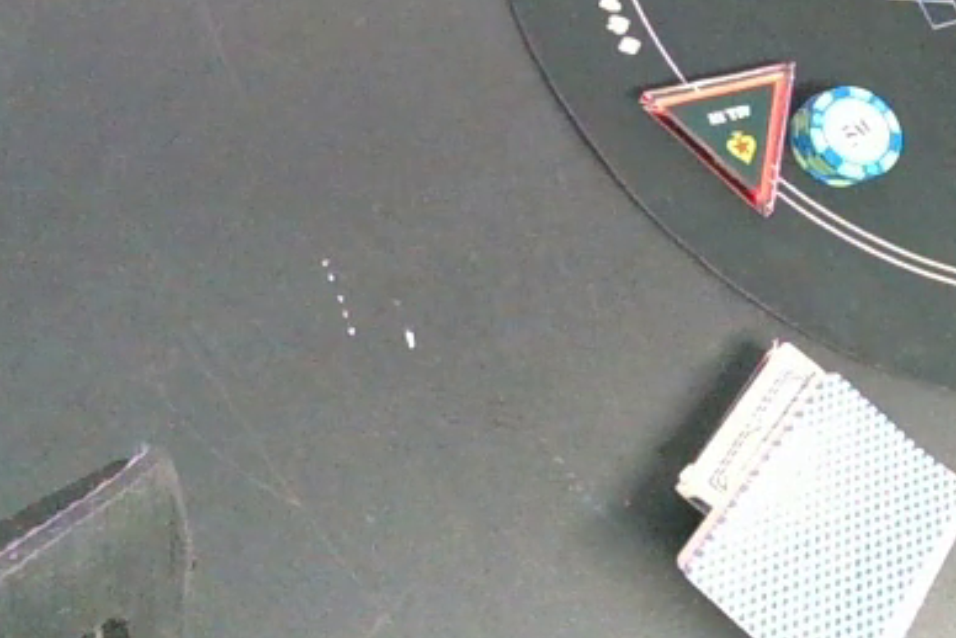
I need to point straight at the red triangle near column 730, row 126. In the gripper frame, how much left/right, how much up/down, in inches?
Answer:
1.6 in right; 3.2 in down.
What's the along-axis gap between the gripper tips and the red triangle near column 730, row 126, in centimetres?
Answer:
29.7 cm.
